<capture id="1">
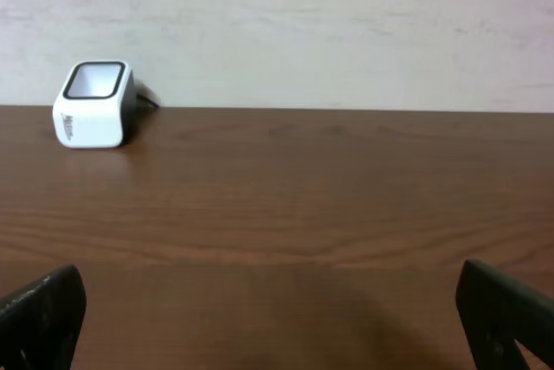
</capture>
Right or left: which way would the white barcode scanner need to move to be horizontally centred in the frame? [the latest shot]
right

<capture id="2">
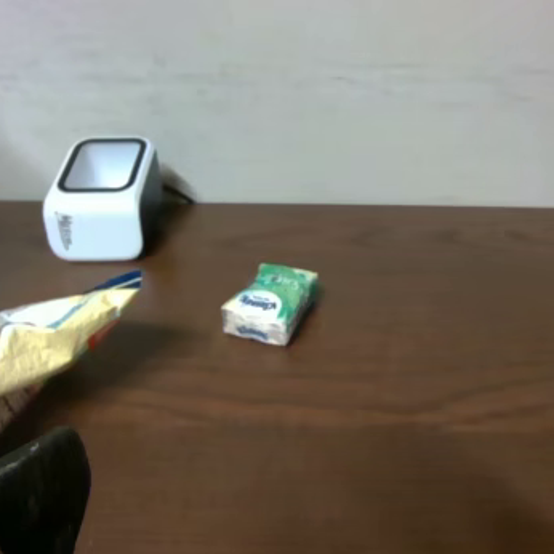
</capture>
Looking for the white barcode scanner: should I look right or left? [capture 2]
left

